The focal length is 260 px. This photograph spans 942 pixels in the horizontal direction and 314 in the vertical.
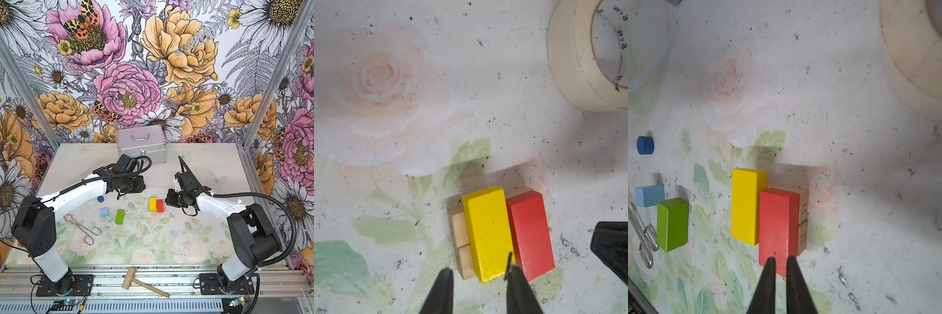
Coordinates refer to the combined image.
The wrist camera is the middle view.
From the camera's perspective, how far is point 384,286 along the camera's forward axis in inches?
8.12

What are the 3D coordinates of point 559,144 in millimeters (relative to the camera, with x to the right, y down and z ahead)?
(86, -12, 252)

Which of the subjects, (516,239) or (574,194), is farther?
(574,194)

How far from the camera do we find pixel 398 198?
205 mm

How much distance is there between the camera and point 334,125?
0.186 m

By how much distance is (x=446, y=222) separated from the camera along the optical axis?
0.219 m

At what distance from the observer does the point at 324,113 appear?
0.184m

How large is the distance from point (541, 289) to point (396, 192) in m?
0.162

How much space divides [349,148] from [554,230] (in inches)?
7.59

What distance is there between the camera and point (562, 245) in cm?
26.0

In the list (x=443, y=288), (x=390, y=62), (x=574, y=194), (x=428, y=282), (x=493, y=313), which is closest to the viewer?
(x=443, y=288)

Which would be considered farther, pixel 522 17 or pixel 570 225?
pixel 570 225

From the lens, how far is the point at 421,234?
0.698ft

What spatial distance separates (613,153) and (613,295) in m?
0.142

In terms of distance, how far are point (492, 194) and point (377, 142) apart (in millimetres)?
92

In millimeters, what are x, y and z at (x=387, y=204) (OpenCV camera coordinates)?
(-62, 32, 202)

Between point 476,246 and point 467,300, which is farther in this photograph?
point 467,300

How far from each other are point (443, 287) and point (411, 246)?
132 mm

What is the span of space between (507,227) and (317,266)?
0.134 meters

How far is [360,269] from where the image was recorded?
200mm

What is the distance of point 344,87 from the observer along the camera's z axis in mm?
186

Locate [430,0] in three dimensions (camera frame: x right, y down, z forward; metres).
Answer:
(-0.032, -0.116, 0.201)

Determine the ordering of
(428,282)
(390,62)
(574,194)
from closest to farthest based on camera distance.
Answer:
(390,62) → (428,282) → (574,194)
